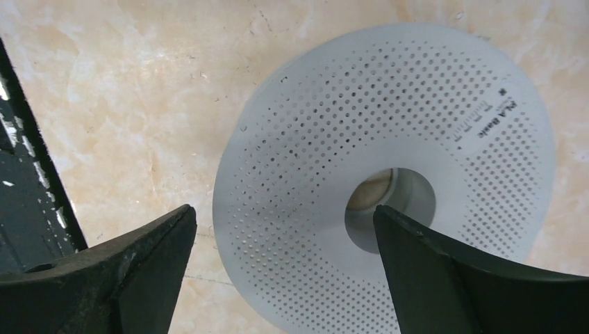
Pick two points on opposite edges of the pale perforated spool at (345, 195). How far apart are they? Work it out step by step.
Real span ≈ 19.1 cm
Edge pixels: (225, 266), (533, 86)
Span in the image = sqrt((533 - 225)^2 + (266 - 86)^2) = 357 px
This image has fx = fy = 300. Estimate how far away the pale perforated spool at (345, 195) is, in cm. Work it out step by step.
Depth = focal length * real span / span in the image = 300 * 19.1 / 357 = 16.1 cm
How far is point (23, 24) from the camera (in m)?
0.178
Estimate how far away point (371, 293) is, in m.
0.186
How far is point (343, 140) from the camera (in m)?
0.154
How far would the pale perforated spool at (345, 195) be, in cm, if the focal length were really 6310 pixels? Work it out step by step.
Depth = focal length * real span / span in the image = 6310 * 19.1 / 357 = 337.6 cm
